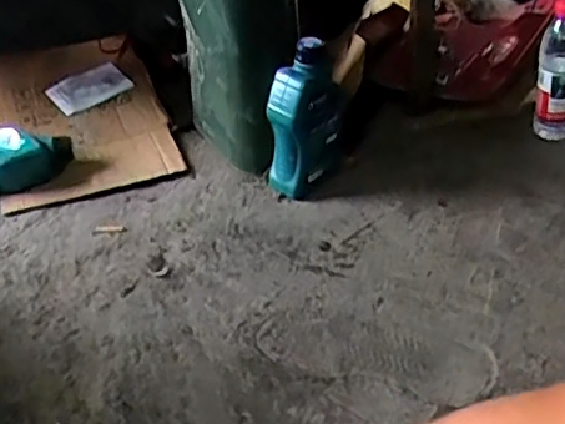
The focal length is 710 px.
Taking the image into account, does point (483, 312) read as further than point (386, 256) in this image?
No

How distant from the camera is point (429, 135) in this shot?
1189 mm

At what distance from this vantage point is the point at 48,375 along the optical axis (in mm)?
796

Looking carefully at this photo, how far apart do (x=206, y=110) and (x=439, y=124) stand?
0.395 metres

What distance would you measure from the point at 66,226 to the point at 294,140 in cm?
34.6

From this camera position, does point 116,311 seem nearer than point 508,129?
Yes

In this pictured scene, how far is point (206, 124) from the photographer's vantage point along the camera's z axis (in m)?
1.194

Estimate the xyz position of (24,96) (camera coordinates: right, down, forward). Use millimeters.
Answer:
(-463, -207, 1283)

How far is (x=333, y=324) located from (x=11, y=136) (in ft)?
1.922

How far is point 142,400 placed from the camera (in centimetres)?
76.3

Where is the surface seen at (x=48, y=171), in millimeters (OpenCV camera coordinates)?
(-350, -60, 1067)

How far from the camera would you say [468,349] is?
31.92 inches

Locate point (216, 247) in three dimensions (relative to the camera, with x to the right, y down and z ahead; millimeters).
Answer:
(-90, 48, 971)

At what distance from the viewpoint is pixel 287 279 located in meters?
0.914

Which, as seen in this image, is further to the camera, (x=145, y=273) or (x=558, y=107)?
(x=558, y=107)

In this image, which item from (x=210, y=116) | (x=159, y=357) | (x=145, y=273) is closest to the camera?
(x=159, y=357)

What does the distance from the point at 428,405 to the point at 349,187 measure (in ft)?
1.445

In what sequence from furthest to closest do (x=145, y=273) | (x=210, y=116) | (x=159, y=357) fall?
(x=210, y=116) → (x=145, y=273) → (x=159, y=357)

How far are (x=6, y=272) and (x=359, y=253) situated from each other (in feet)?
1.535

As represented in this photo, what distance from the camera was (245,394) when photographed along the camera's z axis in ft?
2.506

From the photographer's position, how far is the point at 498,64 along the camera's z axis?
126.3 cm

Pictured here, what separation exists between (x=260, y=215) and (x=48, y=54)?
1.873 ft

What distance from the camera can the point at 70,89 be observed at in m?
1.302
